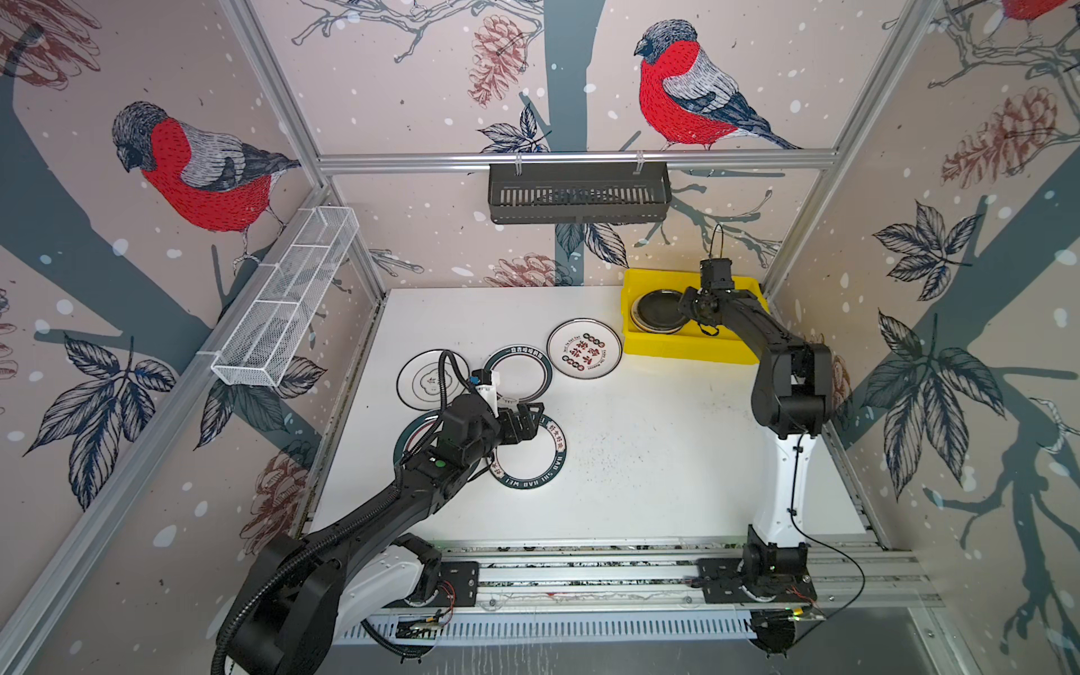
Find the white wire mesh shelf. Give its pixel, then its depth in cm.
(258, 346), 72.0 cm
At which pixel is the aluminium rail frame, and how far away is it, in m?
(599, 577), 0.758 m
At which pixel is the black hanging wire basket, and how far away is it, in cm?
(582, 192), 109.3 cm
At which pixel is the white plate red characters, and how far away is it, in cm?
(581, 348), 110.4 cm
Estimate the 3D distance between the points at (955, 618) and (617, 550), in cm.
58.6
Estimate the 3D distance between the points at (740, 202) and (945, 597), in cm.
90.4
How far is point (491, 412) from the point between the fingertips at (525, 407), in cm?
9.3
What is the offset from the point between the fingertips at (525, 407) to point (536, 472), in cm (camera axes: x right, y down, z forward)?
2.2, 14.5, 2.9
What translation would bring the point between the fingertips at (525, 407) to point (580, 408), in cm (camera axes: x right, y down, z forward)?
12.4, 3.0, 14.1
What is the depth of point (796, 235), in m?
1.118
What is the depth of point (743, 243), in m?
1.181
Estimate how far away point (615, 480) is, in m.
0.874
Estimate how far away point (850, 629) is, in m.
0.697
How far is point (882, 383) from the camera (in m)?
0.833
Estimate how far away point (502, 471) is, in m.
0.875
